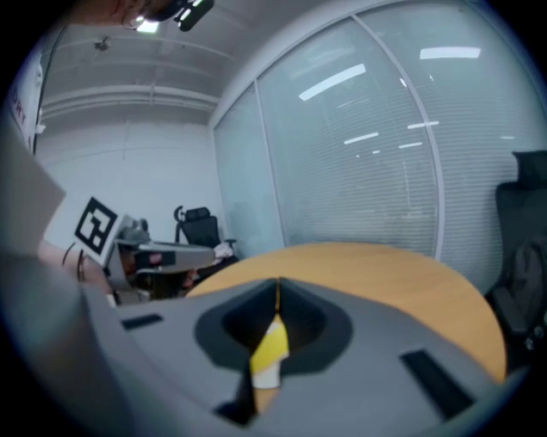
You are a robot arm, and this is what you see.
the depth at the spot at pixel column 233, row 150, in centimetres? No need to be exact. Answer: Around 140 centimetres.
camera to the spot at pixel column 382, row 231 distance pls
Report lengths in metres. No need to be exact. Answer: The spot at pixel column 382, row 231 sits about 0.59 metres away.
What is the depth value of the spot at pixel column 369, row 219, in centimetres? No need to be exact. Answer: I'd estimate 63 centimetres.
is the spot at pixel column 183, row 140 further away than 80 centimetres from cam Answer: Yep
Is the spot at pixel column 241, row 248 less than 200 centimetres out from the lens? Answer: Yep
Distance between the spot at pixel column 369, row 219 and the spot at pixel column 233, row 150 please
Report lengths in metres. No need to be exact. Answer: The distance is about 1.52 metres.
